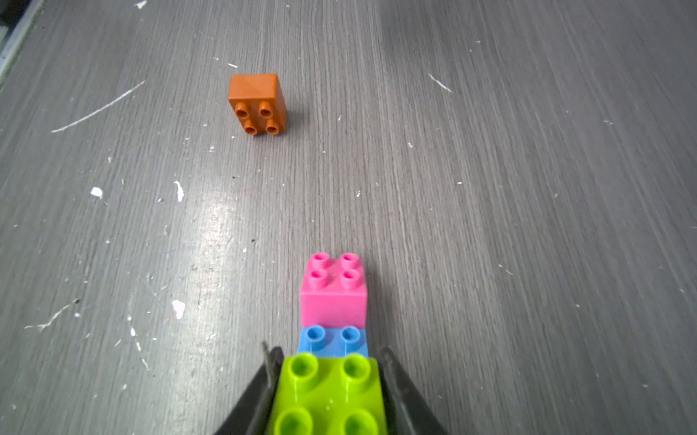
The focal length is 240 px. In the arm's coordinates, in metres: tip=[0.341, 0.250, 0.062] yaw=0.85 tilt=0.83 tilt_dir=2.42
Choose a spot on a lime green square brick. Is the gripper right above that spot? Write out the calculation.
Lime green square brick: pixel (330, 392)
Spot straight below the gripper: (341, 357)
Offset right in the image ≈ -0.003 m
Offset up in the image ≈ -0.005 m
Image right, in the arm's axes = (cos(yaw), sin(yaw)) = (cos(0.85), sin(0.85)) = (0.660, 0.751)
Image up, in the arm's axes = (-sin(yaw), cos(yaw)) = (-0.751, 0.660)
Move = offset right × image right + offset up × image up = -0.003 × (0.660, 0.751) + (-0.005) × (-0.751, 0.660) = (0.002, -0.006) m
Target = tip + move = (0.341, 0.250) + (0.002, -0.006) = (0.343, 0.244) m
Distance to move = √(0.002² + (-0.006)²) = 0.006 m
Lined up (within 0.02 m)? 0.006 < 0.02, so yes
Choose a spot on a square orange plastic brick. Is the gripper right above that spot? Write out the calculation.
Square orange plastic brick: pixel (255, 97)
Spot straight below the gripper: (341, 357)
Offset right in the image ≈ -0.056 m
Offset up in the image ≈ 0.138 m
Image right, in the arm's axes = (cos(yaw), sin(yaw)) = (cos(0.85), sin(0.85)) = (0.660, 0.751)
Image up, in the arm's axes = (-sin(yaw), cos(yaw)) = (-0.751, 0.660)
Move = offset right × image right + offset up × image up = -0.056 × (0.660, 0.751) + 0.138 × (-0.751, 0.660) = (-0.141, 0.049) m
Target = tip + move = (0.341, 0.250) + (-0.141, 0.049) = (0.200, 0.299) m
Distance to move = √((-0.141)² + 0.049²) = 0.149 m
Lined up (within 0.02 m)? 0.149 ≥ 0.02, so no
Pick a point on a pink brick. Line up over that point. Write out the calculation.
Pink brick: pixel (332, 292)
Spot straight below the gripper: (341, 357)
Offset right in the image ≈ -0.004 m
Offset up in the image ≈ 0.023 m
Image right, in the arm's axes = (cos(yaw), sin(yaw)) = (cos(0.85), sin(0.85)) = (0.660, 0.751)
Image up, in the arm's axes = (-sin(yaw), cos(yaw)) = (-0.751, 0.660)
Move = offset right × image right + offset up × image up = -0.004 × (0.660, 0.751) + 0.023 × (-0.751, 0.660) = (-0.020, 0.012) m
Target = tip + move = (0.341, 0.250) + (-0.020, 0.012) = (0.321, 0.262) m
Distance to move = √((-0.020)² + 0.012²) = 0.023 m
Lined up already (within 0.02 m)? 0.023 ≥ 0.02, so no
